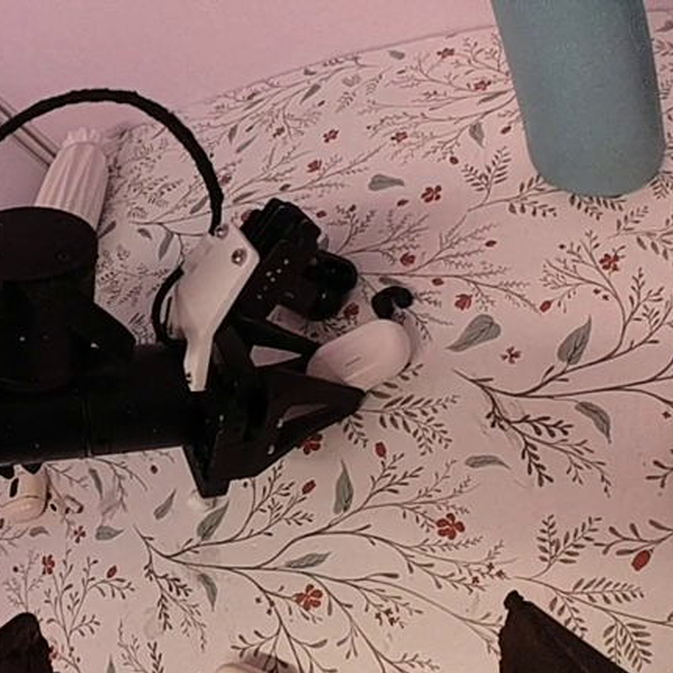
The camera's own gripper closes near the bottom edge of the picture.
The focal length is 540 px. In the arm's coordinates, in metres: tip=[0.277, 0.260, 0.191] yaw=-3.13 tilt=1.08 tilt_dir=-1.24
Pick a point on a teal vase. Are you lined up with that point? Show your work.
Teal vase: at (581, 58)
Spot straight below the gripper: (466, 643)
Offset right in the image ≈ 0.147 m
Offset up in the image ≈ 0.236 m
Image right, in the arm's axes = (cos(yaw), sin(yaw)) = (cos(-3.13), sin(-3.13)) = (-1.000, -0.012)
Image up, in the arm's axes = (-sin(yaw), cos(yaw)) = (0.012, -1.000)
Move = offset right * image right + offset up * image up = 0.147 * (-1.000, -0.012) + 0.236 * (0.012, -1.000) = (-0.144, -0.238) m
Goal = tip + move = (0.277, 0.260) + (-0.144, -0.238) = (0.133, 0.022) m
Length of the move = sqrt((-0.144)^2 + (-0.238)^2) = 0.278 m
Lined up (within 0.02 m)? 0.278 >= 0.02, so no
